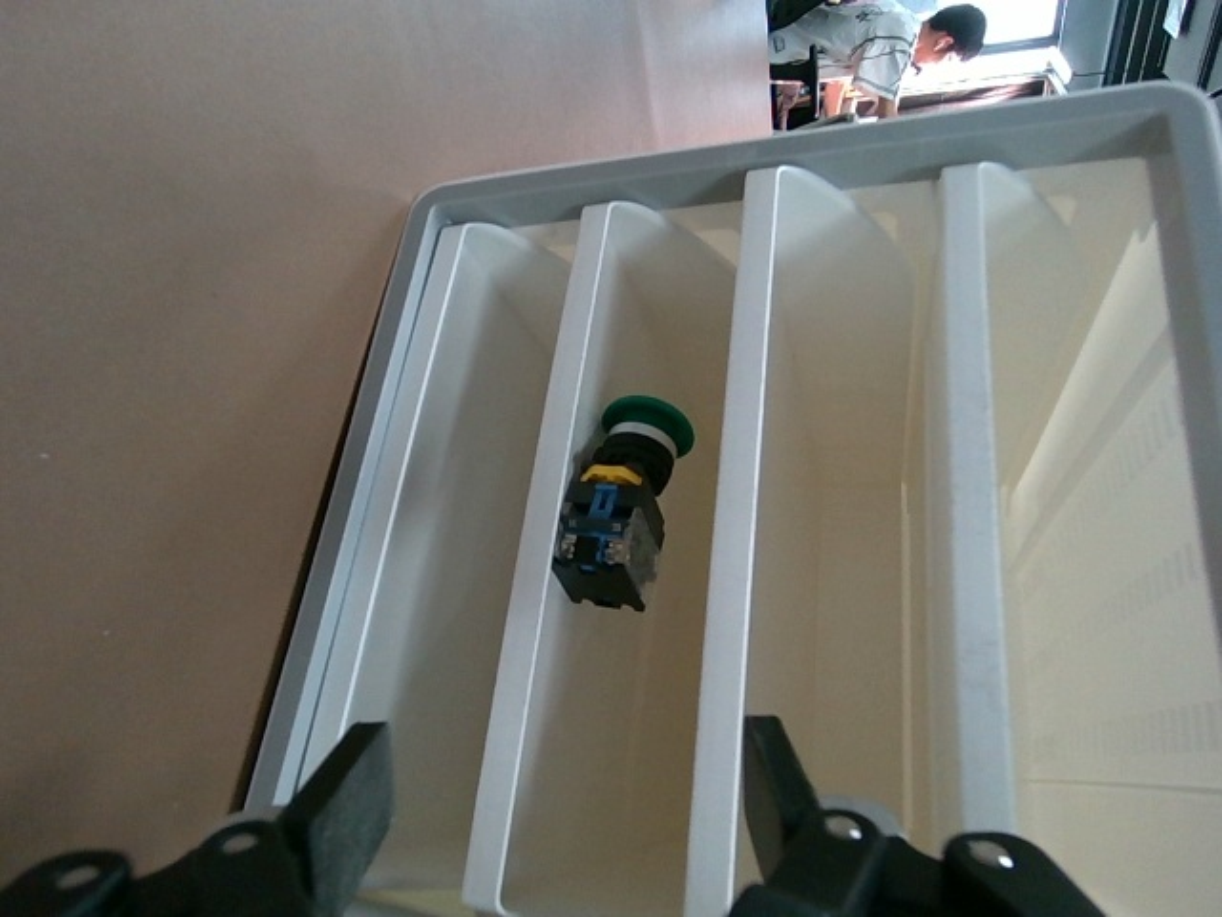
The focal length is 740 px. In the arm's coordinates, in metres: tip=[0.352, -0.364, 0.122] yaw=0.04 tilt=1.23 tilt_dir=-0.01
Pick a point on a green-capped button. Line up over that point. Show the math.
Green-capped button: at (615, 501)
Going straight down, the gripper lands at: (150, 675)
Offset right in the image ≈ 0.101 m
Offset up in the image ≈ 0.037 m
Image right, in the arm's axes = (cos(yaw), sin(yaw)) = (cos(0.04), sin(0.04)) = (0.999, 0.040)
Image up, in the arm's axes = (-sin(yaw), cos(yaw)) = (-0.040, 0.999)
Move = offset right × image right + offset up × image up = 0.101 × (0.999, 0.040) + 0.037 × (-0.040, 0.999) = (0.099, 0.041) m
Goal = tip + move = (0.352, -0.364) + (0.099, 0.041) = (0.451, -0.323) m
Length of the move = √(0.099² + 0.041²) = 0.107 m
Lined up before moving (within 0.02 m)? 0.107 ≥ 0.02, so no
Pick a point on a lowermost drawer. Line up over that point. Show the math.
Lowermost drawer: at (459, 574)
Going straight down, the gripper lands at: (150, 675)
Offset right in the image ≈ 0.112 m
Offset up in the image ≈ 0.002 m
Image right, in the arm's axes = (cos(yaw), sin(yaw)) = (cos(0.04), sin(0.04)) = (0.999, 0.040)
Image up, in the arm's axes = (-sin(yaw), cos(yaw)) = (-0.040, 0.999)
Move = offset right × image right + offset up × image up = 0.112 × (0.999, 0.040) + 0.002 × (-0.040, 0.999) = (0.112, 0.006) m
Goal = tip + move = (0.352, -0.364) + (0.112, 0.006) = (0.464, -0.358) m
Length of the move = √(0.112² + 0.006²) = 0.112 m
Lined up before moving (within 0.02 m)? 0.112 ≥ 0.02, so no
